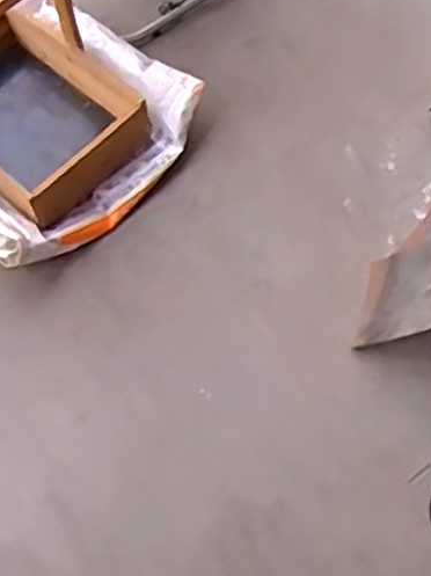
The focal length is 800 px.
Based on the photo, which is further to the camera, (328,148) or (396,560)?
(328,148)

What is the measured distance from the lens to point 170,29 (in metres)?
1.770

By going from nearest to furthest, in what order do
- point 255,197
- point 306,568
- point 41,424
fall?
point 306,568, point 41,424, point 255,197

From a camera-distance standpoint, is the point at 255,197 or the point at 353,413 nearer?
the point at 353,413

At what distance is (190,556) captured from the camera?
134.4 cm

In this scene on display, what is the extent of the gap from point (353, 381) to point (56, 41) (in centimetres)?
92.8

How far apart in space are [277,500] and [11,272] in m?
0.652

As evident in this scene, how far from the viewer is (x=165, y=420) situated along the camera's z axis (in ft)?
4.829

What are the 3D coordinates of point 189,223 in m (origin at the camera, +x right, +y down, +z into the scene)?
(-0.053, -0.132, 1.624)

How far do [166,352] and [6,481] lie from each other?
0.354 meters

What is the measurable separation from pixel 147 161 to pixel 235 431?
556 millimetres

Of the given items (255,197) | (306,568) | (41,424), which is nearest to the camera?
(306,568)

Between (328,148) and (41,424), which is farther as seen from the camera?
(328,148)

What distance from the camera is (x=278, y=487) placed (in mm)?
1397

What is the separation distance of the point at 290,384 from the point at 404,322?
0.805 feet

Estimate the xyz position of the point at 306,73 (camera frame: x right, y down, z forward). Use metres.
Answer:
(0.197, -0.464, 1.705)

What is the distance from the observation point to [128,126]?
1.538 m

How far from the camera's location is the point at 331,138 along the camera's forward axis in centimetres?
166.8

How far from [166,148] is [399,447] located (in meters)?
0.719

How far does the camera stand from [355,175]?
1631 mm

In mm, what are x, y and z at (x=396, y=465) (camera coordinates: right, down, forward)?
(306, 296, 1393)

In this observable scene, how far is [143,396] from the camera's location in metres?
1.496

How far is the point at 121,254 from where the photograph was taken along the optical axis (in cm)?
160.3
